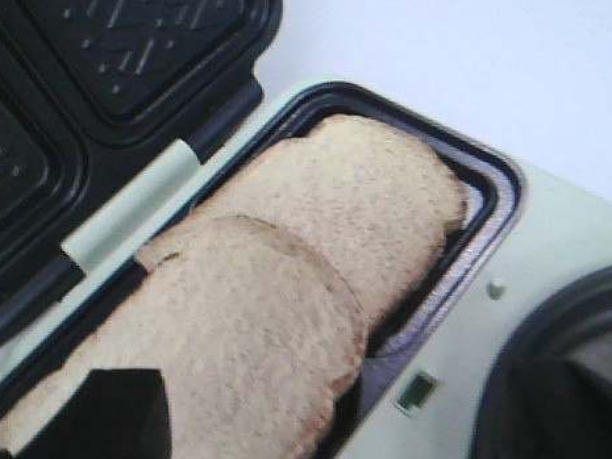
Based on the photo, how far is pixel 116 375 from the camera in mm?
101

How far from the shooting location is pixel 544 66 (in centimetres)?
41.0

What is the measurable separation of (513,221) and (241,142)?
14.2 centimetres

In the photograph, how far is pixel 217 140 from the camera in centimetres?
33.6

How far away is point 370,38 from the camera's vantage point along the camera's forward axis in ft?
1.464

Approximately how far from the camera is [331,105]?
340 mm

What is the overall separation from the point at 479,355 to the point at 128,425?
196 millimetres

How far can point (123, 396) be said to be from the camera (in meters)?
0.096

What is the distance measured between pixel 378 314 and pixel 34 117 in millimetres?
160

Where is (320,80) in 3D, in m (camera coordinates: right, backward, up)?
(0.008, -0.353, 0.081)

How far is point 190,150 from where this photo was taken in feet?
1.066

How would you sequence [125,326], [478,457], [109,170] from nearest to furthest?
[478,457]
[125,326]
[109,170]

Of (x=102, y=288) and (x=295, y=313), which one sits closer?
(x=295, y=313)

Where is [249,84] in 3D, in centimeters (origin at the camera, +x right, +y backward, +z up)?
(-3.0, -34.2, 7.6)

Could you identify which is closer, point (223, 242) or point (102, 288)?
point (223, 242)

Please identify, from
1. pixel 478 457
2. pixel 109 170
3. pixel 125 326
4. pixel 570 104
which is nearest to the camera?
pixel 478 457

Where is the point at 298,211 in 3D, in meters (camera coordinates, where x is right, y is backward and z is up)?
(-0.004, -0.295, 0.008)

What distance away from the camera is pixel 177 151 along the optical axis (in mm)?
320

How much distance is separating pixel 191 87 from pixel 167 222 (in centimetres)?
6.7

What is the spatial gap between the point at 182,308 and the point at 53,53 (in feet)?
0.371

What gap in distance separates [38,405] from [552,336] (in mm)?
200

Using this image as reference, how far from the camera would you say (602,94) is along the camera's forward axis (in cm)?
39.2
